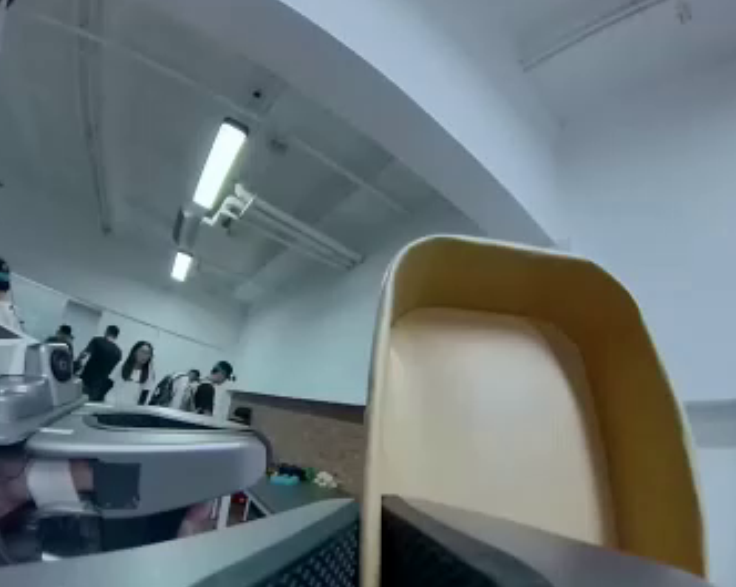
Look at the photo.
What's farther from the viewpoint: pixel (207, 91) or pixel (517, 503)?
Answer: pixel (207, 91)
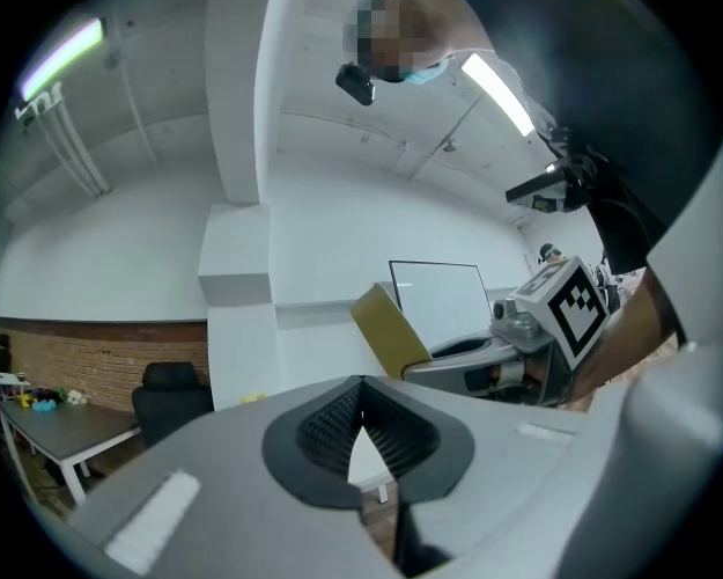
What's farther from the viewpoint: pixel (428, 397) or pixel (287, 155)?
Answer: pixel (287, 155)
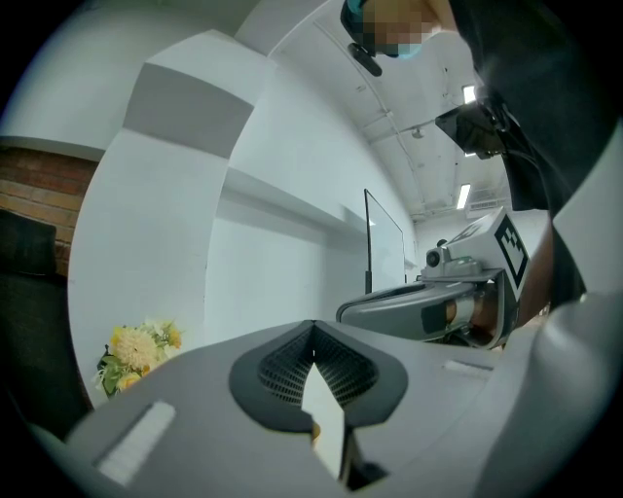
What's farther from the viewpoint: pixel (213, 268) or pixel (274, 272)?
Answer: pixel (274, 272)
